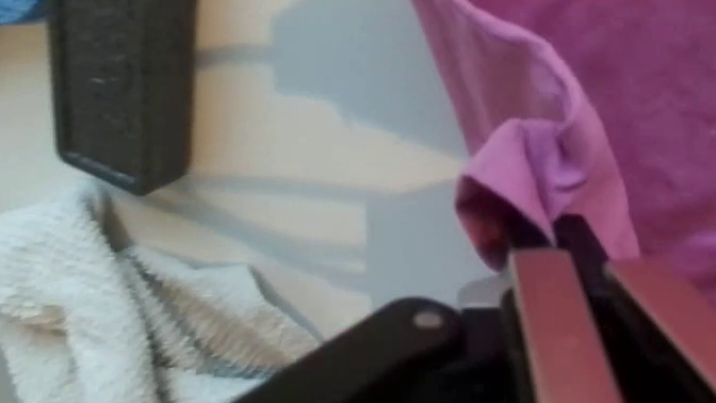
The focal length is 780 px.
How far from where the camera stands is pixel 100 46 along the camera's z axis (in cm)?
29.7

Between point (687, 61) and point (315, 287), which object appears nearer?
point (687, 61)

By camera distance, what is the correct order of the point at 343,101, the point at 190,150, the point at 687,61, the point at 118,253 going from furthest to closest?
the point at 118,253
the point at 190,150
the point at 343,101
the point at 687,61

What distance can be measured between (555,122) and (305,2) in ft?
0.476

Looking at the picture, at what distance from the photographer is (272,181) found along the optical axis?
1.060 feet

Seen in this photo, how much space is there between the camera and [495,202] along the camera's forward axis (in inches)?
6.05

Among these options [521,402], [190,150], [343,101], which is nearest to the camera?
[521,402]

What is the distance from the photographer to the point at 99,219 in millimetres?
372

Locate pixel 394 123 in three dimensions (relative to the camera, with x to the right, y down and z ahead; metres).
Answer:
(0.013, -0.028, 0.281)

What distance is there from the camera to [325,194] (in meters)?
0.311

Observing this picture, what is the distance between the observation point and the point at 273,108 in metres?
0.307

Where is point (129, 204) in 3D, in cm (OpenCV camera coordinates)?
(-10.7, 0.1, 37.4)

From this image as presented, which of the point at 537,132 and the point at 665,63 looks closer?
the point at 537,132

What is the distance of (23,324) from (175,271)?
0.079 metres

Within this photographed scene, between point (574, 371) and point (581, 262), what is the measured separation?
47 millimetres

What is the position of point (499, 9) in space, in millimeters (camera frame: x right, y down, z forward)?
(43, -59, 234)

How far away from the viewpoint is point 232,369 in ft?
1.256

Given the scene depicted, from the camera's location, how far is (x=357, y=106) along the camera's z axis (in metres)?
0.286

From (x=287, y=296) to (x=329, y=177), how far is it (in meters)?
0.068

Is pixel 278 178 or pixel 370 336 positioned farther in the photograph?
pixel 278 178

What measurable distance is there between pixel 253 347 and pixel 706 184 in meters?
0.216

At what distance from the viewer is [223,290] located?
34.5cm

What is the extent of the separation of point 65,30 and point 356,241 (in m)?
0.138
